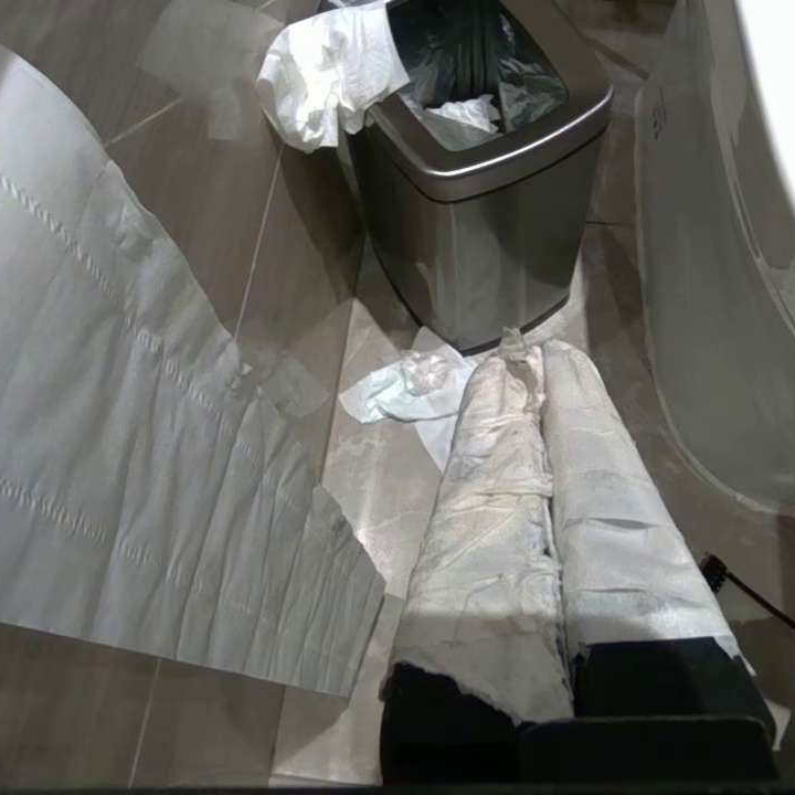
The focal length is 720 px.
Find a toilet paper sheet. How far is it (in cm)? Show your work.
Location: (33, 470)
Opposite edges: (6, 621), (103, 152)
Apparent size = √((103 − 6)² + (621 − 152)²) = 479 px
Physical size ≈ 10.5 cm
Distance from the camera = focal length × physical size ÷ apparent size = 720 × 10.5 ÷ 479 = 15.8 cm
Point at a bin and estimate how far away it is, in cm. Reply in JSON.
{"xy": [475, 197], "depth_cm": 55.1}
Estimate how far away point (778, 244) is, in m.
0.406
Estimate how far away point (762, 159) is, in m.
0.397
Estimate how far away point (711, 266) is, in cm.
65.3
